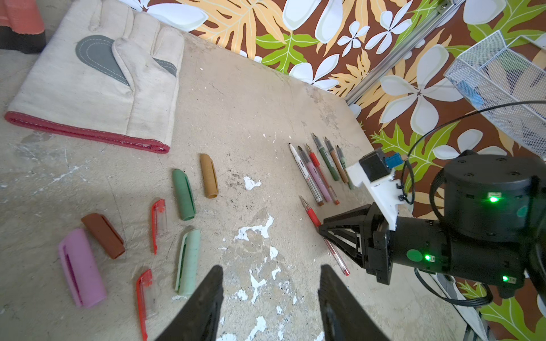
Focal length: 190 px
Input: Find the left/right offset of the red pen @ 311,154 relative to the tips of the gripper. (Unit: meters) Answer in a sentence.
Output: The left/right displacement of the red pen @ 311,154 relative to the tool tip is 0.087 m to the right.
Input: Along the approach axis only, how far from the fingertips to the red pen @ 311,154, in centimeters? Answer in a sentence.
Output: For the fingertips to be even with the red pen @ 311,154, the arm must advance 31.9 cm.
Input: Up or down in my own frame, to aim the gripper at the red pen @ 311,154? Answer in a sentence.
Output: To aim directly at the red pen @ 311,154, the end effector must shift, in its own frame, down.
